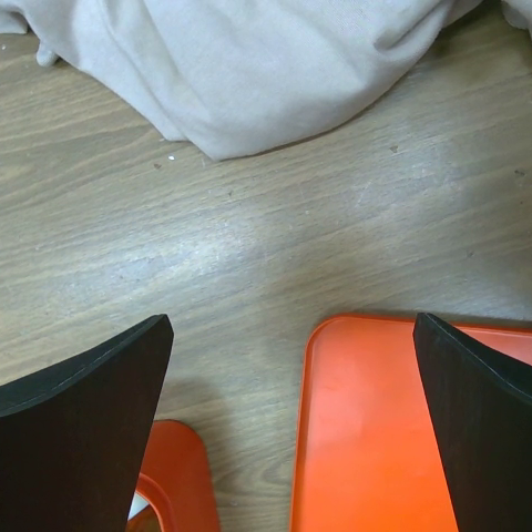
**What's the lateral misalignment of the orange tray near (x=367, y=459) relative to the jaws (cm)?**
right: 4.0 cm

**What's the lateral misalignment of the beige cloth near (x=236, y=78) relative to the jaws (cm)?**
left: 2.6 cm

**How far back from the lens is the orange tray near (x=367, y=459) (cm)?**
24.5 cm

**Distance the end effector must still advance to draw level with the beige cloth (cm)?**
11.4 cm

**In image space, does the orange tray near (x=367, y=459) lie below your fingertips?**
yes

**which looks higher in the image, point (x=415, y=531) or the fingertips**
the fingertips

